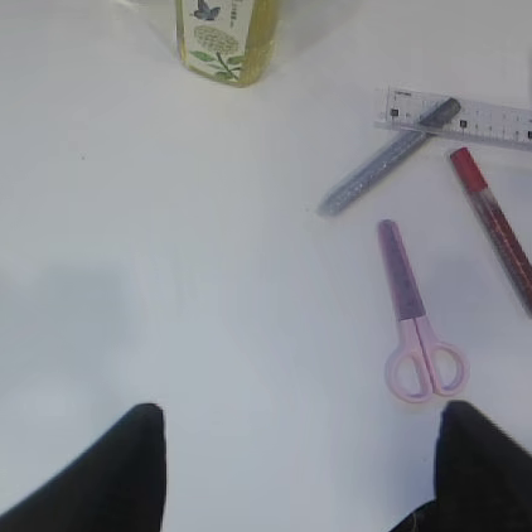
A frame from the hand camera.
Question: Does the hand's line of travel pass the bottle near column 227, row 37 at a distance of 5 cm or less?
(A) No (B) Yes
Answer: (A) No

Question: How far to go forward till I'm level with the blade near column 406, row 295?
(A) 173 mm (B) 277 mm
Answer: (B) 277 mm

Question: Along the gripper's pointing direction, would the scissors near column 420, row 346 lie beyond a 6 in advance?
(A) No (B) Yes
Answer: (B) Yes

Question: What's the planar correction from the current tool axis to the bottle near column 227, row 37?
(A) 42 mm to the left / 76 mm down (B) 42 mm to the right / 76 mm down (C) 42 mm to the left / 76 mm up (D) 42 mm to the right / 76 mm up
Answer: (C) 42 mm to the left / 76 mm up

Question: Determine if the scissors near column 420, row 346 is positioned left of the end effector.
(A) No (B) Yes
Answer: (A) No

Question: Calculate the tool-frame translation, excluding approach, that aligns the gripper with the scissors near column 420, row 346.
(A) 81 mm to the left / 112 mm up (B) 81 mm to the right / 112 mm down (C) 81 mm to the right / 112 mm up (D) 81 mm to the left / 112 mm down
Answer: (B) 81 mm to the right / 112 mm down

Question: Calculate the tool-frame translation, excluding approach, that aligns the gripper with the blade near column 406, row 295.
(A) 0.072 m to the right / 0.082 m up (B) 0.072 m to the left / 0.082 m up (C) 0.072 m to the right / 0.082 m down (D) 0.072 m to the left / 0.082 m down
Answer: (C) 0.072 m to the right / 0.082 m down

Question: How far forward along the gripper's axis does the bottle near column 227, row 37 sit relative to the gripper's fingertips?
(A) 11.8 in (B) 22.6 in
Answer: (A) 11.8 in

